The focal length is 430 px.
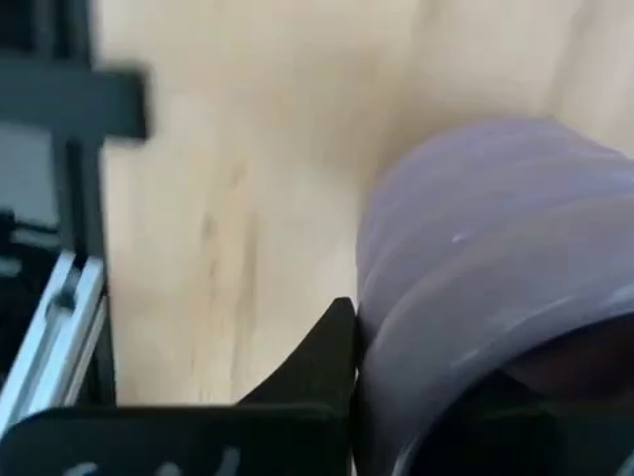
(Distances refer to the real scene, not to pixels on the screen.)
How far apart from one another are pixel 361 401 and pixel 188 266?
0.359ft

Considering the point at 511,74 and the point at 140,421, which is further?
the point at 511,74

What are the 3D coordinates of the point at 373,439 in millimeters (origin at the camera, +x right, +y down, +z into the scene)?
(10, 35, 74)

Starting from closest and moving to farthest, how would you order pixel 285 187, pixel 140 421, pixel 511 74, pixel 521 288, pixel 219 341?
pixel 140 421, pixel 521 288, pixel 511 74, pixel 285 187, pixel 219 341

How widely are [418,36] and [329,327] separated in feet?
0.299

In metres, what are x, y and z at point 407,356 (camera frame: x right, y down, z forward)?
(0.015, 0.020, 0.071)

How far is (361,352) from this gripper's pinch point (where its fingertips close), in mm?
21

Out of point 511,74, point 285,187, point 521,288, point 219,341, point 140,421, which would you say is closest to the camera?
point 140,421

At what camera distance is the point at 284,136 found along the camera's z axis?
0.143m

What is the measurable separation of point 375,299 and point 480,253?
0.028 metres

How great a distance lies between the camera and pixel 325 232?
158 millimetres

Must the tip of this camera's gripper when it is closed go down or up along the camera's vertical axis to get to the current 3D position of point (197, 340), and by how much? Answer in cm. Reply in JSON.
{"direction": "down", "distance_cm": 2.4}

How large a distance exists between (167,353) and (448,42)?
163 mm

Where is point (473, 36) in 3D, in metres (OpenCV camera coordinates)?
(0.046, -0.059, 0.124)

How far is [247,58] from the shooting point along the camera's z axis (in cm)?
13.3

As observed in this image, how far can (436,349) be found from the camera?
67 millimetres

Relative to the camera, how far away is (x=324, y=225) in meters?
0.157

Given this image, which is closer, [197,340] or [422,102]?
[422,102]

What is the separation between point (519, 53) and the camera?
0.408 ft

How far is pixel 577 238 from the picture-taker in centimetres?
6.5

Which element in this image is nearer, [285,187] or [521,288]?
[521,288]

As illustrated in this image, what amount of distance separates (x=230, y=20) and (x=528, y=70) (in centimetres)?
9.2

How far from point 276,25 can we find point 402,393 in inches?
4.30

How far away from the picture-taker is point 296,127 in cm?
14.1

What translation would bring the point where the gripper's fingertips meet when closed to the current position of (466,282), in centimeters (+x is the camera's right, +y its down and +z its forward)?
(1.0, -1.2, -3.9)

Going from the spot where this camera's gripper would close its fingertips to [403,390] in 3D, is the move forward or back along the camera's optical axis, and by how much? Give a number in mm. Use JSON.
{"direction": "back", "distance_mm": 39}

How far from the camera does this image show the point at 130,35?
0.136 metres
